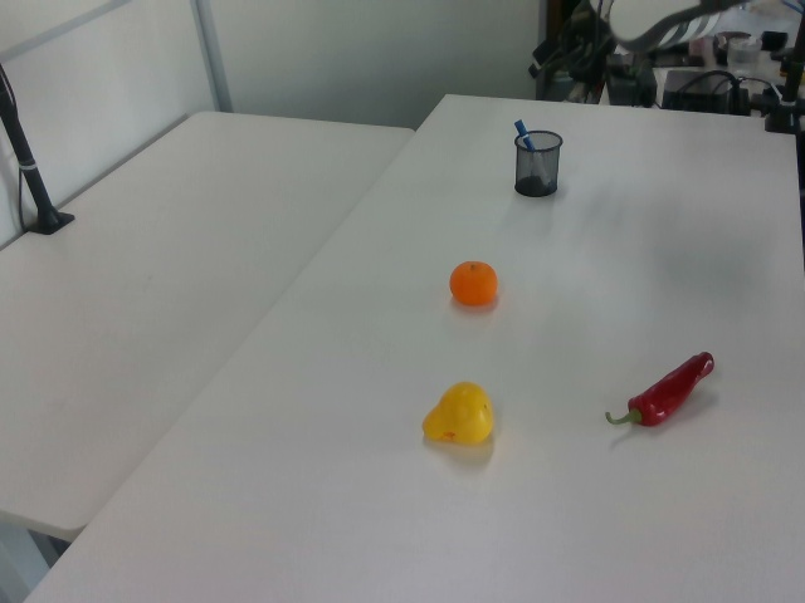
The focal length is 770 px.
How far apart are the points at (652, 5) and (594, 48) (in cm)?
32.5
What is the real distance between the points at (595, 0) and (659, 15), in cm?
18.9
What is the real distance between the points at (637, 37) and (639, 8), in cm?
3.8
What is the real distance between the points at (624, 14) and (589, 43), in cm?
19.7
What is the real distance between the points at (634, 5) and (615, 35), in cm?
5.1
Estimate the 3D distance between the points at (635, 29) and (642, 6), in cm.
3.0
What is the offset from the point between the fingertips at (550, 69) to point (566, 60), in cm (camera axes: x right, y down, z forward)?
3.3, -2.1, 1.8
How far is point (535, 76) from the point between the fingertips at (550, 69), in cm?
5.2
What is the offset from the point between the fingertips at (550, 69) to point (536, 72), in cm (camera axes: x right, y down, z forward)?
-3.3, 1.8, -4.5
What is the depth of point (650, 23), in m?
1.037
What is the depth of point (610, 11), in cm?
107.5
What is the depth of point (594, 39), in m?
1.241
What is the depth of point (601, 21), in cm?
121.8
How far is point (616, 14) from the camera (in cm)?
106.3
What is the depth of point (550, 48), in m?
1.266
